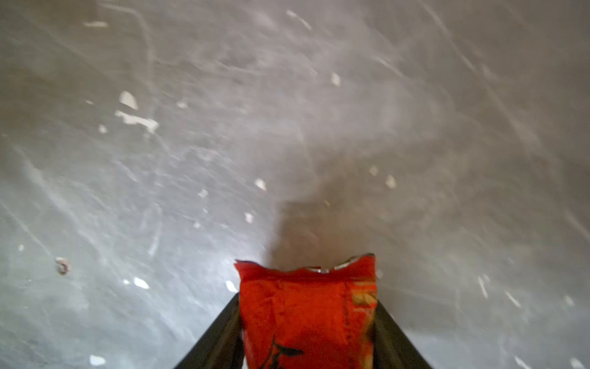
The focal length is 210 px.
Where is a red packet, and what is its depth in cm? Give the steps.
Position in the image: (330, 328)
Endpoints: (241, 318), (374, 311)
Apparent size = √((374 - 241)² + (318 - 311)²) = 133 px
Physical size ≈ 5.0 cm
Distance from the camera = focal length · physical size / apparent size = 210 · 5.0 / 133 = 7.9 cm
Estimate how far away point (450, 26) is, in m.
0.09
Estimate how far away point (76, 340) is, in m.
0.13
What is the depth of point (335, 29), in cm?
9.8
